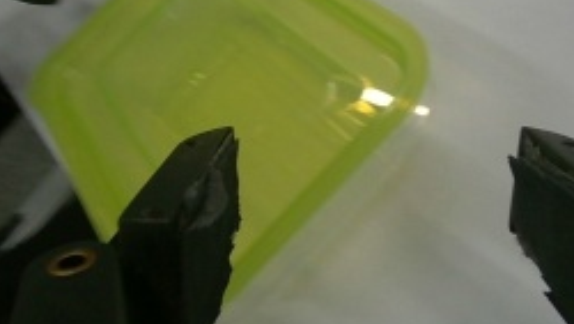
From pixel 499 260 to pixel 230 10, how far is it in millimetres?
166

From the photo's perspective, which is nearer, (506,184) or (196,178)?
(196,178)

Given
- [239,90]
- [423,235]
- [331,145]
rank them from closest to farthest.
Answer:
[423,235]
[331,145]
[239,90]

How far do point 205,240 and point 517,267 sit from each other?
0.364ft

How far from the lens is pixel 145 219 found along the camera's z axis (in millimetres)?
71

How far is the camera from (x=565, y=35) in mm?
169

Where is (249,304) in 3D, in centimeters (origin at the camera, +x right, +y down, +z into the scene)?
(-1.3, 5.2, 18.9)

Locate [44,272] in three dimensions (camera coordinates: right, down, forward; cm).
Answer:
(-3.1, 1.4, 6.8)

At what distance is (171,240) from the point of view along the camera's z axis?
7.0cm

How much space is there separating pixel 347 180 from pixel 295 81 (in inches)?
2.09

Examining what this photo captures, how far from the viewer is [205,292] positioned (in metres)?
0.081

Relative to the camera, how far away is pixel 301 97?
211 millimetres

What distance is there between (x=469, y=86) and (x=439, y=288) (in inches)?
2.93

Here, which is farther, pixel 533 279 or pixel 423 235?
pixel 423 235

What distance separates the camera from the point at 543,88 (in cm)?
16.6

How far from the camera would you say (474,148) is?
0.170m

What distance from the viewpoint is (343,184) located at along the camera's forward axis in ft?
0.618

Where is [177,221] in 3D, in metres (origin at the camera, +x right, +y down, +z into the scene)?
(-0.015, 0.008, 0.071)

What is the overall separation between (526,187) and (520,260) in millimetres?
65

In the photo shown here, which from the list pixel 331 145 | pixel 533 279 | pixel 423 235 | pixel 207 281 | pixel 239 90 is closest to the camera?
pixel 207 281

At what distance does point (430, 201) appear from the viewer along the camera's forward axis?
0.561 feet

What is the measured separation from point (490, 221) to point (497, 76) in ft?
0.180

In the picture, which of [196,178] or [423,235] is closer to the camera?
[196,178]
